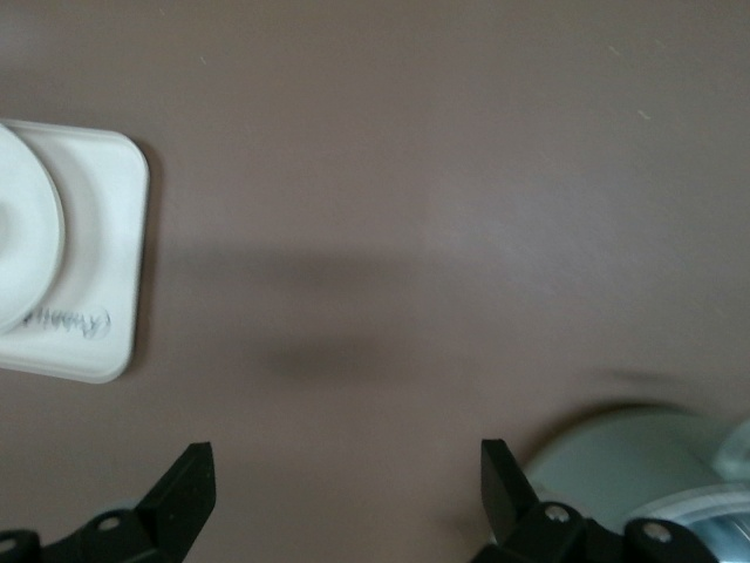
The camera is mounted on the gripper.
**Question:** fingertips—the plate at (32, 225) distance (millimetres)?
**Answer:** approx. 413 millimeters

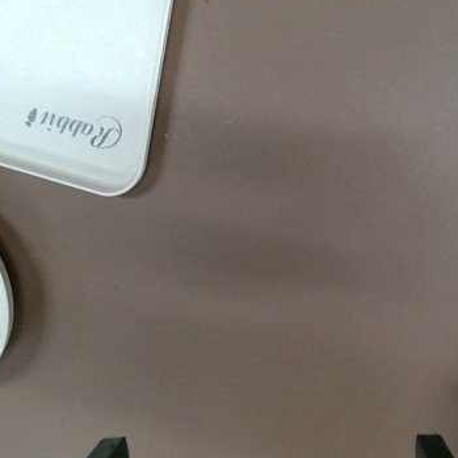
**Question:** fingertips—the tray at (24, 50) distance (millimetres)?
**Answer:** approx. 405 millimeters

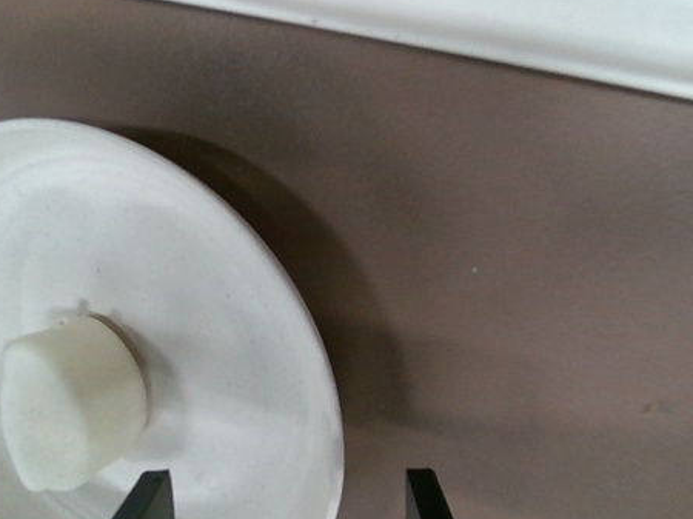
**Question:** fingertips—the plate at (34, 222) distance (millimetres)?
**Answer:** approx. 144 millimeters

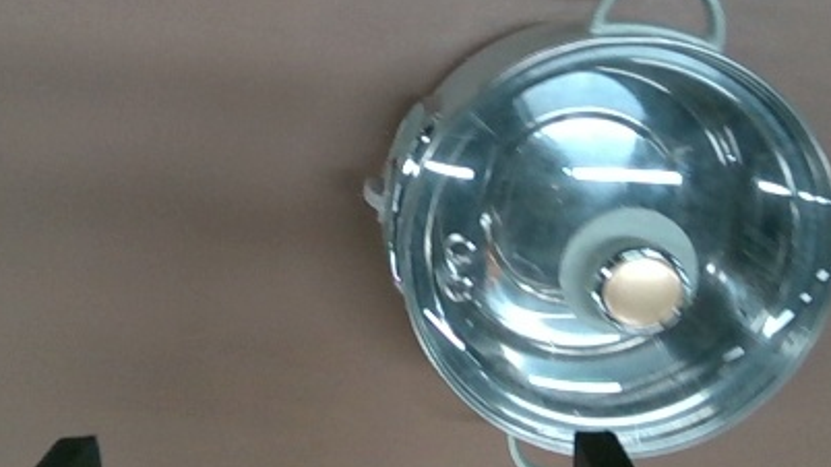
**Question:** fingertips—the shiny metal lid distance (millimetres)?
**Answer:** approx. 273 millimeters

